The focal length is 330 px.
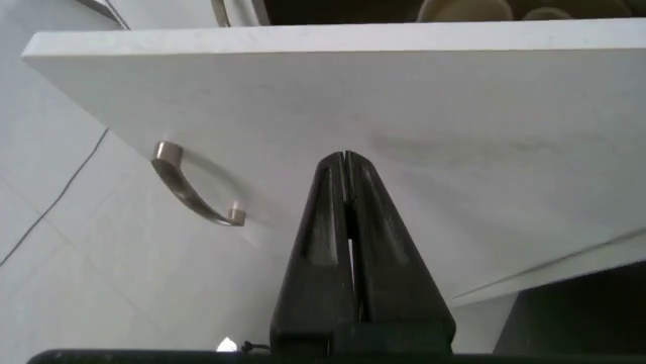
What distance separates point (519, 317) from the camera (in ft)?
2.527

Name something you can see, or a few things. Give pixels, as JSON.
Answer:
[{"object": "curved handle", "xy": [184, 191]}]
